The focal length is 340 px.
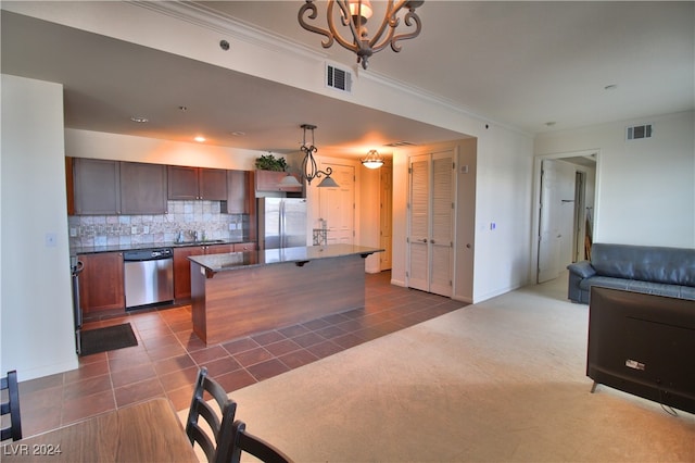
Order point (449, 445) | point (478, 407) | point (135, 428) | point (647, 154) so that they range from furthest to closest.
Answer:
point (647, 154), point (478, 407), point (449, 445), point (135, 428)

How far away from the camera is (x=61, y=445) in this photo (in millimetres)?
1074

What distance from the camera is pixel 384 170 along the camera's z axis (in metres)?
7.62

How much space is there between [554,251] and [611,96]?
3.62 meters

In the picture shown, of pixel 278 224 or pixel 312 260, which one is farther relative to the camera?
pixel 278 224

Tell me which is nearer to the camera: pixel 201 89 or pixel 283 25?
pixel 283 25

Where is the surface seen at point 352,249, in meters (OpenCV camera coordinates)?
(0.07, 0.26, 4.84)

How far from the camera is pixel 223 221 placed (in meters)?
6.03

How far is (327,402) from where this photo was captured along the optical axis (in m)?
2.54

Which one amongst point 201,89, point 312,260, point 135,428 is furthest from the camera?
point 312,260

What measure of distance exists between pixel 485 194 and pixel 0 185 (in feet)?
18.1

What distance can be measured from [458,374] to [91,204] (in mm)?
5047

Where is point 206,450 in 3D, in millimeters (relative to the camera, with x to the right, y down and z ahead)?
(-485, 755, 1162)

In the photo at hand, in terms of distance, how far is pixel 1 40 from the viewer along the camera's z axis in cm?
214

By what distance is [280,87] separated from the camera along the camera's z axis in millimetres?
2898

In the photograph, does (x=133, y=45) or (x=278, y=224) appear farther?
(x=278, y=224)

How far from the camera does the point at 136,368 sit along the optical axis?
10.1ft

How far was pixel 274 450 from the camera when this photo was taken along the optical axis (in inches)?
35.7

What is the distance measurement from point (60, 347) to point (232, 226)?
11.2 feet

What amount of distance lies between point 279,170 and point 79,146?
290cm

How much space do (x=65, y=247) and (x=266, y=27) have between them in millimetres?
2496

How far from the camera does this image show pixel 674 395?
2.31m

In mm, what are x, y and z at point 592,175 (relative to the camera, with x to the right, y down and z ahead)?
(6081, -1389, 8367)
